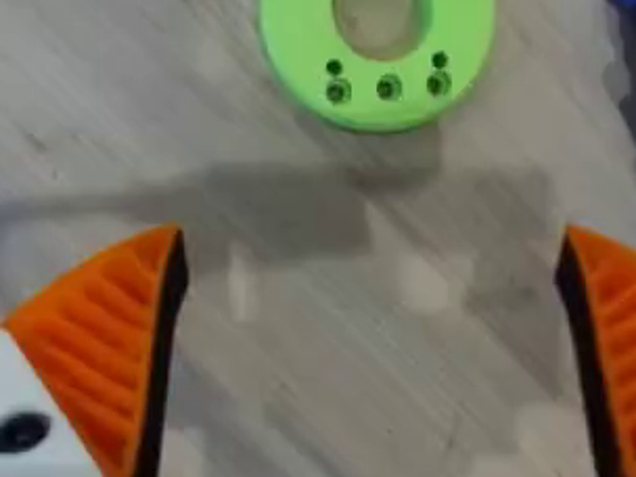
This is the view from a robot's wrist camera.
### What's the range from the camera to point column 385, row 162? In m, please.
0.220 m from the camera.

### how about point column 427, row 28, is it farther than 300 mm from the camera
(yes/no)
No

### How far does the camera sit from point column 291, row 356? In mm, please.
Roughly 222 mm from the viewpoint.

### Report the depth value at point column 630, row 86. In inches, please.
The camera is 9.0 in from point column 630, row 86.

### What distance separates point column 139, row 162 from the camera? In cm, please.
That's 21.2 cm.

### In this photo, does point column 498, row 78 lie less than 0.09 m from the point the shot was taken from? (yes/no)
No

